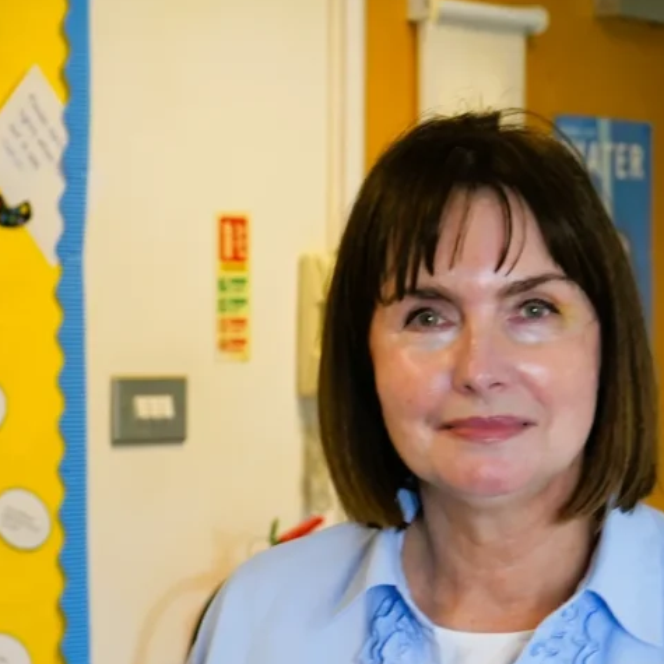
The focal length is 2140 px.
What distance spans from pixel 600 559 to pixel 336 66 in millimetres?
1632

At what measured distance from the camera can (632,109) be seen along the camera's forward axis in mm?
3444

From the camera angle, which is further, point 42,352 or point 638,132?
point 638,132

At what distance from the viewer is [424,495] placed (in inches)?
59.7

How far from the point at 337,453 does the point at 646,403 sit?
0.24m

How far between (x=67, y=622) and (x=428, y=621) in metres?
1.20

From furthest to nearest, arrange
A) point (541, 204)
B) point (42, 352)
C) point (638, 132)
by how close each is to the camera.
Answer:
point (638, 132)
point (42, 352)
point (541, 204)

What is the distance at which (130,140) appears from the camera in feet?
8.78

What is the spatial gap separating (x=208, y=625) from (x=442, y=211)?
0.34 meters

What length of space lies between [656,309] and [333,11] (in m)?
0.85

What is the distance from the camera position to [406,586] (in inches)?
58.0

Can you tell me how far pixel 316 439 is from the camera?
2895mm

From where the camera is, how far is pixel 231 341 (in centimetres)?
279

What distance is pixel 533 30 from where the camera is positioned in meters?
3.24

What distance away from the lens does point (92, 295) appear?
8.61 ft

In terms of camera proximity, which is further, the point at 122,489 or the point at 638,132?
the point at 638,132

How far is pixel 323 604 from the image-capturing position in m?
1.51

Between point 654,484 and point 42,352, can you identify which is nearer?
point 654,484

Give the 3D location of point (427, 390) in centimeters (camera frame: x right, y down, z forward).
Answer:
(6, 4, 142)

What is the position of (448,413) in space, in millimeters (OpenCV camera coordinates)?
(76, 53, 1405)

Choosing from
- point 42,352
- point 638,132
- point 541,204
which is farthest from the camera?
point 638,132

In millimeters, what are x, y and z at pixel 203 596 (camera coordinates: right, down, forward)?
(-165, 340, 2754)

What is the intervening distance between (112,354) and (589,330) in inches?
50.6
